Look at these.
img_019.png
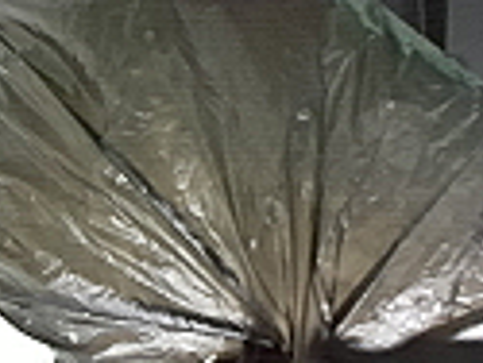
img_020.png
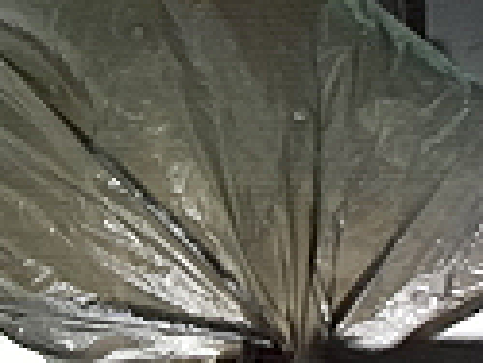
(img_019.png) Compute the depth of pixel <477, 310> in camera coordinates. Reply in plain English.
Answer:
Its depth is about 14.6 cm.
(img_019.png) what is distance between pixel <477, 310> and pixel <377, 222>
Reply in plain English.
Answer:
Best guess: 5.8 cm.
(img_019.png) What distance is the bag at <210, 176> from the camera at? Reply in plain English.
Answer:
12.7 cm.
